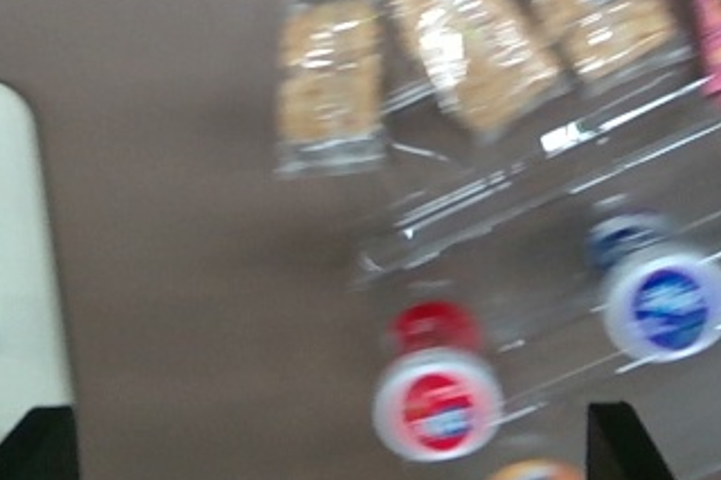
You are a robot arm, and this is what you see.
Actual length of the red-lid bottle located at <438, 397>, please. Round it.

9 cm.

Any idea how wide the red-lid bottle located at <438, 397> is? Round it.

6 cm.

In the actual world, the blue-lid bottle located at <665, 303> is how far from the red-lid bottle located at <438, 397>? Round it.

12 cm.

